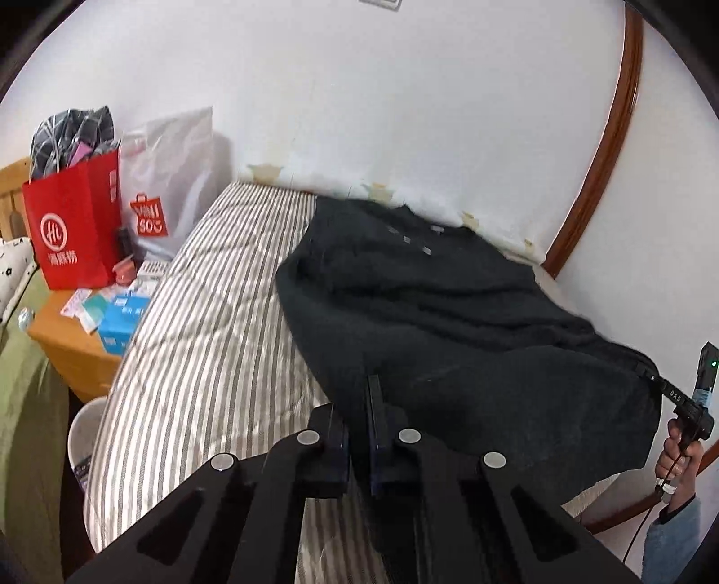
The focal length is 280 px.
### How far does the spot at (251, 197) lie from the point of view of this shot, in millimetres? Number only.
460

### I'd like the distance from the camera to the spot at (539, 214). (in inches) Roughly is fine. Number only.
27

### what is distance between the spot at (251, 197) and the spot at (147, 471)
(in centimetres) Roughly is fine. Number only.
46

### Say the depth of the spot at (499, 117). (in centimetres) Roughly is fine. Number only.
49

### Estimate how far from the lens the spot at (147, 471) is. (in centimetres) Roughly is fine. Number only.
13

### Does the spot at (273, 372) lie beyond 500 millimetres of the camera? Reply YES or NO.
NO

